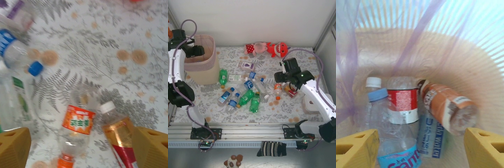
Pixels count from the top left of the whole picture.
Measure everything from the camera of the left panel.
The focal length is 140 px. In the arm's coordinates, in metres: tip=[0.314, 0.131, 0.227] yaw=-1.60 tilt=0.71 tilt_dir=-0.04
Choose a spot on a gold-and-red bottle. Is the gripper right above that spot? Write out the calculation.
Gold-and-red bottle: at (122, 138)
Spot straight below the gripper: (80, 124)
Offset right in the picture ≈ 0.074 m
Offset up in the picture ≈ -0.025 m
Picture right, in the arm's axes = (cos(yaw), sin(yaw)) = (cos(-1.60), sin(-1.60)) = (-0.029, -1.000)
Picture up, in the arm's axes = (-sin(yaw), cos(yaw)) = (1.000, -0.029)
Move = offset right × picture right + offset up × picture up = 0.074 × (-0.029, -1.000) + (-0.025) × (1.000, -0.029) = (-0.027, -0.073) m
Goal = tip + move = (0.314, 0.131) + (-0.027, -0.073) = (0.287, 0.058) m
Length of the move = √((-0.027)² + (-0.073)²) = 0.078 m
Lined up (within 0.02 m)? 0.078 ≥ 0.02, so no
